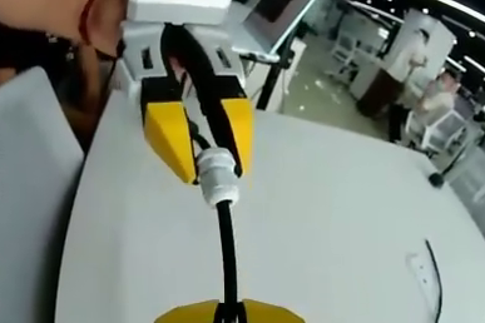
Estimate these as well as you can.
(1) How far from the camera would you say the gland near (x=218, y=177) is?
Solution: The scene depth at the gland near (x=218, y=177) is 12.1 cm.
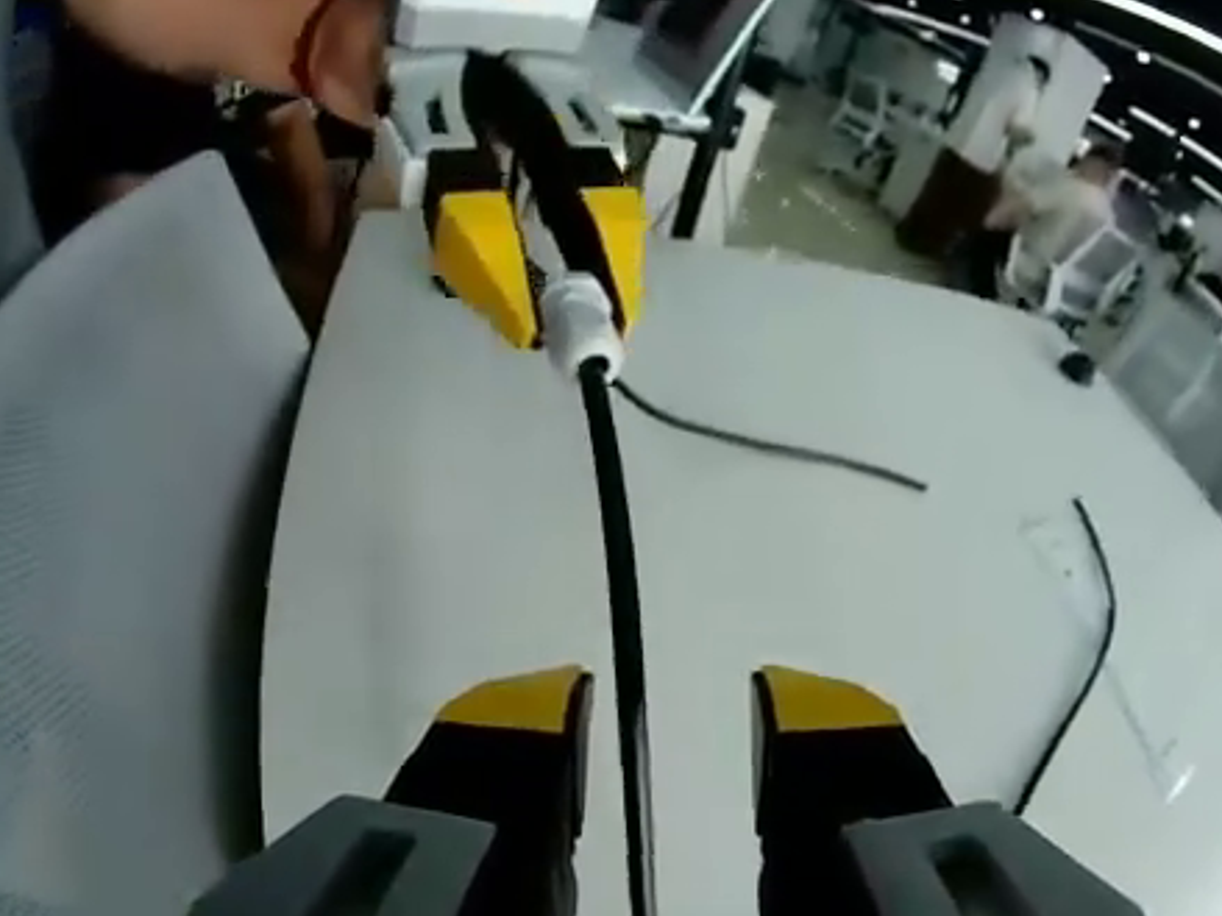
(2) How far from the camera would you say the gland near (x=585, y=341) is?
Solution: The scene depth at the gland near (x=585, y=341) is 14.9 cm.
